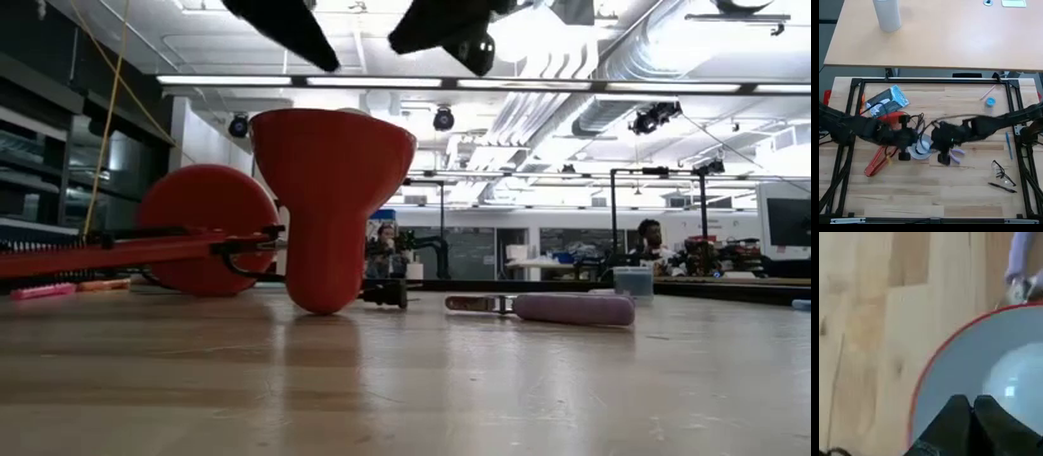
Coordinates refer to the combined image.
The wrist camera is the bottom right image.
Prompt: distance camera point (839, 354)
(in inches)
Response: 14.9 inches

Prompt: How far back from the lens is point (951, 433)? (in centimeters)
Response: 7.8 centimeters

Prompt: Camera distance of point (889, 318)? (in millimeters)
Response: 376 millimeters

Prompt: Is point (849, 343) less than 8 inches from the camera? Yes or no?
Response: No

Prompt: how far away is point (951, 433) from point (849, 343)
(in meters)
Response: 0.317 meters

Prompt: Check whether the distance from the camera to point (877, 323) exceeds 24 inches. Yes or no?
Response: No

